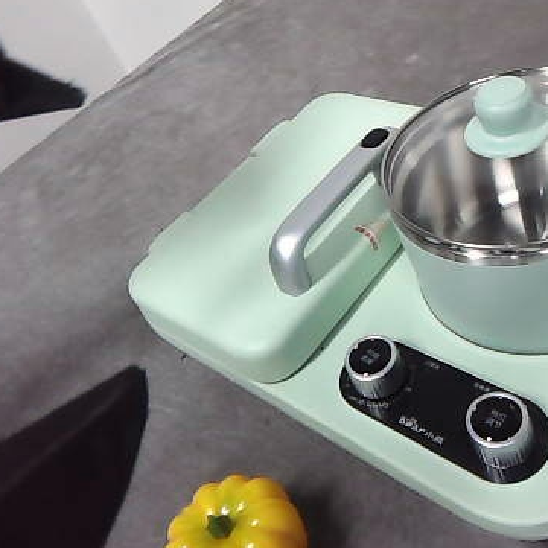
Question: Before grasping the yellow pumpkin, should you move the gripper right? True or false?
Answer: False

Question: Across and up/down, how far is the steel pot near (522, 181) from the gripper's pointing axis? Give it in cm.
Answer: right by 9.3; down by 4.7

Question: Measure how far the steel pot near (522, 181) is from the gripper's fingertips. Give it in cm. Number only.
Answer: 28.6

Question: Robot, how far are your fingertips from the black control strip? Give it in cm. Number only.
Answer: 28.0

